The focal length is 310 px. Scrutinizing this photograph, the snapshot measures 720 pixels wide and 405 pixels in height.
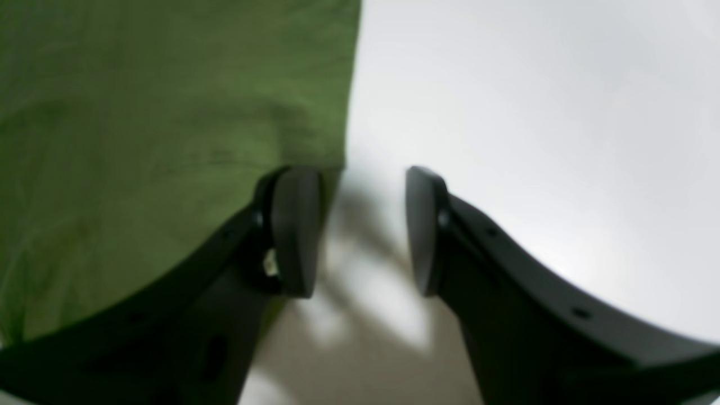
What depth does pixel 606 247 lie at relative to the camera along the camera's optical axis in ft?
0.364

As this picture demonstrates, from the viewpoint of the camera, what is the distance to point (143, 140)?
15.3cm

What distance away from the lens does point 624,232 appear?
4.32 inches

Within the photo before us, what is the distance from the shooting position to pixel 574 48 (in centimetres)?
11.9

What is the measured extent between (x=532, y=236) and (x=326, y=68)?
118 millimetres

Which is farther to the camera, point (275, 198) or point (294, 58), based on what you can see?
point (294, 58)

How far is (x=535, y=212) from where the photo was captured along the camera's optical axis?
0.119 meters

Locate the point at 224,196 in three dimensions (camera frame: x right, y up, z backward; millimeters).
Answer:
(-61, 3, -139)

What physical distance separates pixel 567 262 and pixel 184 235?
16.1 cm

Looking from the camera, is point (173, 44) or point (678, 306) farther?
point (173, 44)

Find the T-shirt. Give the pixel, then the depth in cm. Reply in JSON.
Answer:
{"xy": [168, 112], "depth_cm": 15.7}

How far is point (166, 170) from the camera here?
0.481 ft

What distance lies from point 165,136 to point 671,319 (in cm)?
22.0

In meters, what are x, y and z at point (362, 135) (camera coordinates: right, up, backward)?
(0.001, 0.031, -0.142)

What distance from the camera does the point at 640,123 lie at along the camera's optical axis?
11.1 cm

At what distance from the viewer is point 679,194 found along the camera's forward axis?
0.107m

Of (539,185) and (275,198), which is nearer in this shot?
(275,198)

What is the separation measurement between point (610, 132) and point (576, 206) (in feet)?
0.099
